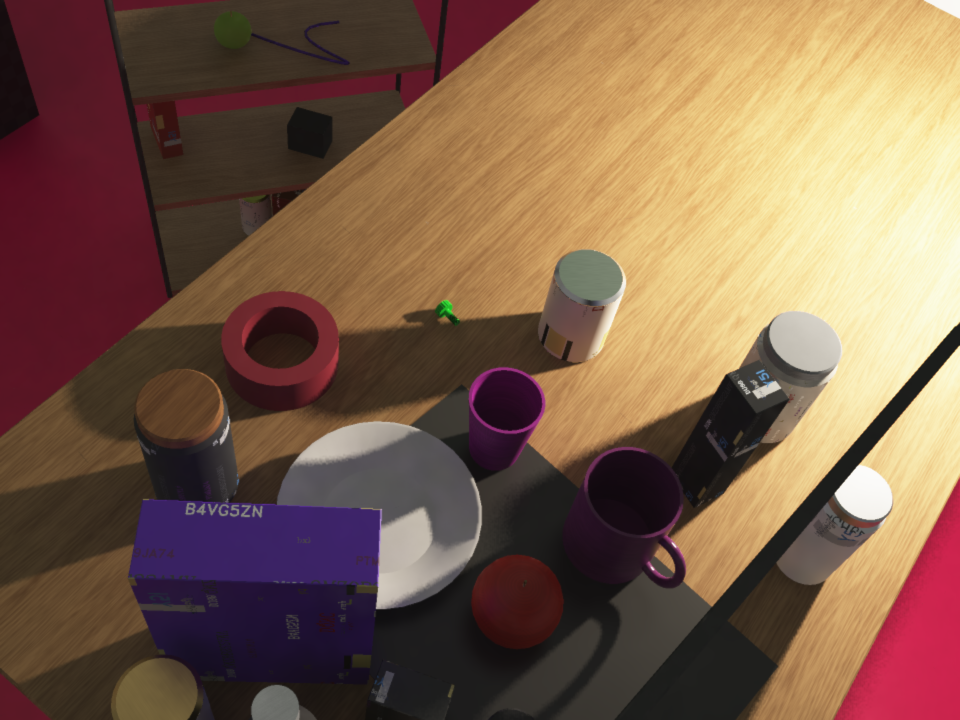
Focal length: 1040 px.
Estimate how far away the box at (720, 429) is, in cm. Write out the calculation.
Physical size ~ 5.9 cm
Endpoints: (701, 416), (752, 452)
Apparent size = sqrt((752 - 701)**2 + (452 - 416)**2) = 62 px
Depth = focal length * physical size / apparent size = 1040 * 5.9 / 62 = 99.0 cm
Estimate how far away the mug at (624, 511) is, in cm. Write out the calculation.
Physical size ~ 13.0 cm
Endpoints: (624, 447), (624, 582)
Apparent size = 582 - 447 = 135 px
Depth = focal length * physical size / apparent size = 1040 * 13.0 / 135 = 100.1 cm
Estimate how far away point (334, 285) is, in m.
1.147
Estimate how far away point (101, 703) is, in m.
0.875
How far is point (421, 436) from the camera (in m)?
1.026
